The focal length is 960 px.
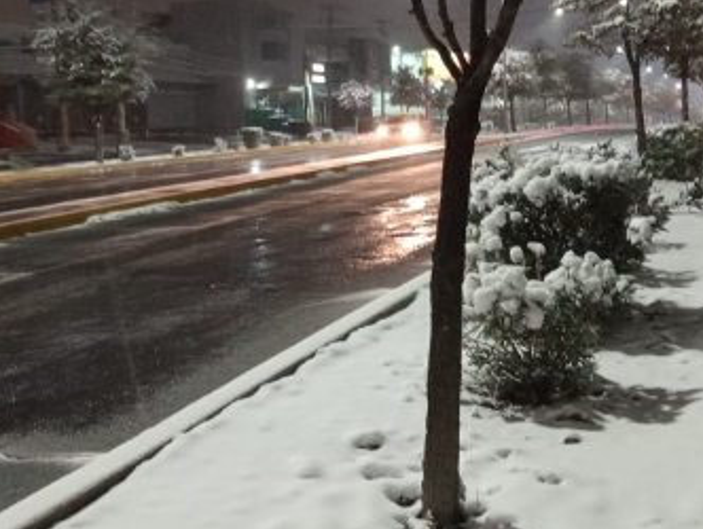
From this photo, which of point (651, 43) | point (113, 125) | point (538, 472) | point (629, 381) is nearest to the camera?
point (538, 472)

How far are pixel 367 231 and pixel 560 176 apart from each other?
660 cm

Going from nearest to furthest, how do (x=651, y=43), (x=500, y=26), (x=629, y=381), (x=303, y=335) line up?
(x=500, y=26), (x=629, y=381), (x=303, y=335), (x=651, y=43)

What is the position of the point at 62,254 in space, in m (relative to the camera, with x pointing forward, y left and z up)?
(12.37, 3.75, 0.12)

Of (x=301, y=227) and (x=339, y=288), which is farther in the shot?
(x=301, y=227)

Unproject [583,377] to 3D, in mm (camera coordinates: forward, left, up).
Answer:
(5260, -1236, -599)

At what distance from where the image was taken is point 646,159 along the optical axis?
52.2ft

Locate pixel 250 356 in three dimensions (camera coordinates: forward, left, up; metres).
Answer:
(6.97, 0.73, -0.66)

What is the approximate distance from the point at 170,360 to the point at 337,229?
7.94 meters

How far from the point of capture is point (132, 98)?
38.8 meters

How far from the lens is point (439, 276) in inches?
151

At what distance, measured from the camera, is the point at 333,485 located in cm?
421

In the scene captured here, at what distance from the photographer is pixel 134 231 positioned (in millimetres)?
14732

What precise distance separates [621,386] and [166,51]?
6403 centimetres

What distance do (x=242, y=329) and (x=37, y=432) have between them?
269 centimetres

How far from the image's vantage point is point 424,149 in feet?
137

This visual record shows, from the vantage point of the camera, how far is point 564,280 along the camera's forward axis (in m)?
5.71

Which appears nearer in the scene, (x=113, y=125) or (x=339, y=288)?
(x=339, y=288)

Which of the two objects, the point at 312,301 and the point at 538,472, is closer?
the point at 538,472

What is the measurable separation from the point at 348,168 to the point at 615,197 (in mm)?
21684

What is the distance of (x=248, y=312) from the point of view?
8.54 m

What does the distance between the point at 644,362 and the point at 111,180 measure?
897 inches

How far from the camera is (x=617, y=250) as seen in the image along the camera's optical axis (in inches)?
323
